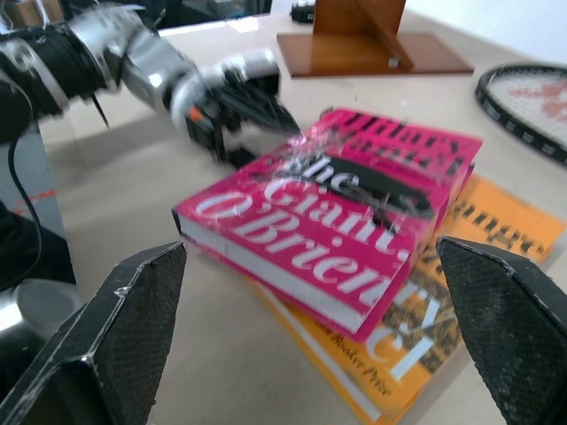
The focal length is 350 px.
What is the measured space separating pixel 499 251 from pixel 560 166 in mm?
393

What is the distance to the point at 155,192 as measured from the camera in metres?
0.333

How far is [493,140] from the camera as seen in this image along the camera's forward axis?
0.408m

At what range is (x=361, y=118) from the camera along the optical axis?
1.193 ft

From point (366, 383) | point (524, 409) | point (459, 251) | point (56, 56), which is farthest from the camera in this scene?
point (56, 56)

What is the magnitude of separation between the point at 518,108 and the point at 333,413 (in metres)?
0.455

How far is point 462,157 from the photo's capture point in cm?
30.2

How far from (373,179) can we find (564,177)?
0.237 m

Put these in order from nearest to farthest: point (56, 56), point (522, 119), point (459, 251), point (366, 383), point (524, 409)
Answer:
point (524, 409)
point (459, 251)
point (366, 383)
point (56, 56)
point (522, 119)

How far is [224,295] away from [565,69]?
24.18 inches

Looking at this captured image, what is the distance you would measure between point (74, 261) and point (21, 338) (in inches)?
3.83

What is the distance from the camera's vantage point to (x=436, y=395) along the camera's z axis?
0.692 ft

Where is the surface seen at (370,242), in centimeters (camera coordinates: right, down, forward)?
(6.1, 2.0, 23.1)

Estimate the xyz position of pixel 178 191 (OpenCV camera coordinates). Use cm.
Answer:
(-9.6, -1.9, 33.2)

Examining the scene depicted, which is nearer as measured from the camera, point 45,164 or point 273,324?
point 273,324

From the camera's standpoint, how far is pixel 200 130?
0.323m

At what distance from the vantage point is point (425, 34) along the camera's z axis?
0.652m

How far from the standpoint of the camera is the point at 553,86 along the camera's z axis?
1.648 ft

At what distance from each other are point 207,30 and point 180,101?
1.382 feet

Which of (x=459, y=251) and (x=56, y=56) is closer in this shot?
(x=459, y=251)

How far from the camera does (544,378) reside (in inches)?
2.43

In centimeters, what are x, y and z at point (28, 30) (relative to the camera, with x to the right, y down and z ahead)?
(-22.1, -16.0, 30.3)

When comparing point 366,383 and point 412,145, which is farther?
point 412,145
